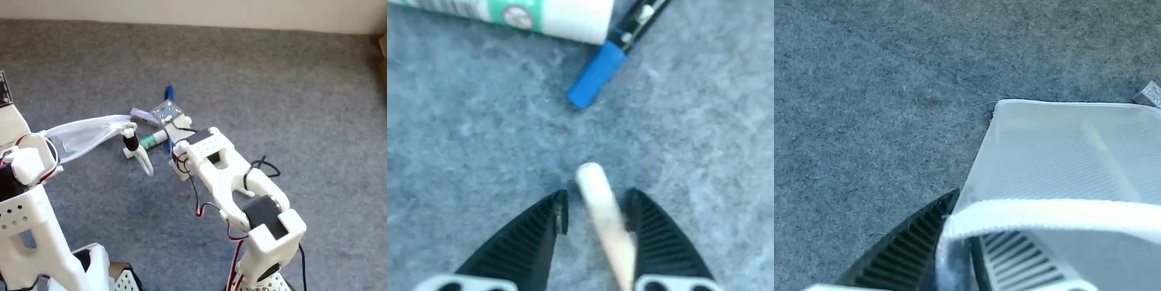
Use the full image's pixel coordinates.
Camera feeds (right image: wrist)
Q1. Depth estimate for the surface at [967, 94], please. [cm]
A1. The surface at [967, 94] sits about 28.2 cm away.

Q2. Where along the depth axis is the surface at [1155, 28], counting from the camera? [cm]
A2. Roughly 28.4 cm from the viewpoint.

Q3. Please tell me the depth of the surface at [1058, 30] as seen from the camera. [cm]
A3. About 28.7 cm from the camera.

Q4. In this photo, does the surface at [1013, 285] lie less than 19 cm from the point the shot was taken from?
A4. Yes

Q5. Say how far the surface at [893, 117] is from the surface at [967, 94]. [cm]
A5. Just about 6.8 cm.

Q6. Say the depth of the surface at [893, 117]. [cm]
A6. It's 28.2 cm away.

